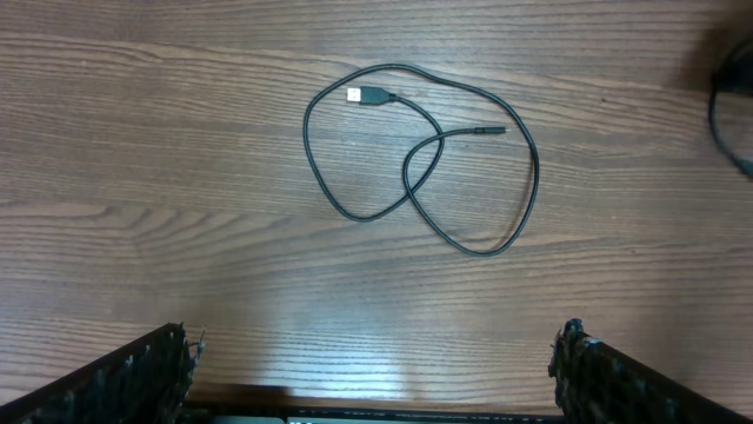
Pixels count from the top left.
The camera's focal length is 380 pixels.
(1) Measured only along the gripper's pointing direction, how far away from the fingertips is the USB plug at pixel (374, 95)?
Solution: It's 31.6 cm.
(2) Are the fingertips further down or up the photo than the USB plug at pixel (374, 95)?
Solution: The fingertips are further down in the photo.
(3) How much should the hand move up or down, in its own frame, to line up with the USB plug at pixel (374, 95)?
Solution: Target offset 1.0 cm up.
